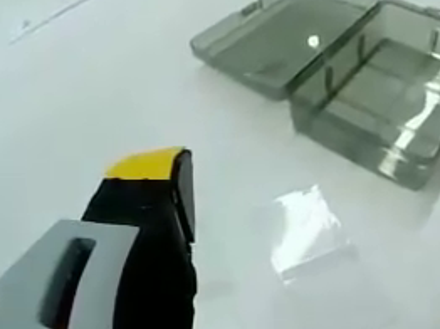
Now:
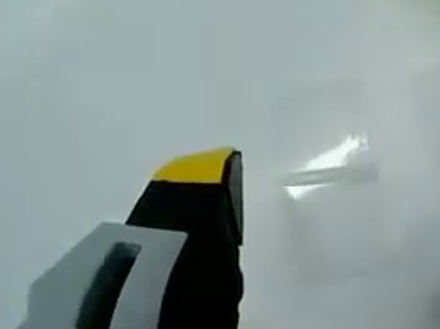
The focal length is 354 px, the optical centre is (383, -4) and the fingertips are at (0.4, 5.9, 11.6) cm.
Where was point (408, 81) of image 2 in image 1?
[251, 219]
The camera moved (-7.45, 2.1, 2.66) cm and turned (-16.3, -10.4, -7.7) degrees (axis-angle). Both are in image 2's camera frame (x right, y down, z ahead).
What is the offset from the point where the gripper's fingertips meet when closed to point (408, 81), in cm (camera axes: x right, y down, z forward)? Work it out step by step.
In image 1: (251, 219)
Lens distortion: too large to triangulate
Depth ≈ 20.6 cm
Right of the camera = (x - centre x) × depth / focal length = (408 - 383) × 20.6 / 354 = 1.5 cm
Down from the camera = (y - centre y) × depth / focal length = (81 - (-4)) × 20.6 / 354 = 4.9 cm
Offset = (right, down, depth) - fingertips = (1.5, 4.9, 20.6) - (0.4, 5.9, 11.6) = (1.1, -1.0, 9.0) cm
Between the fingers? no
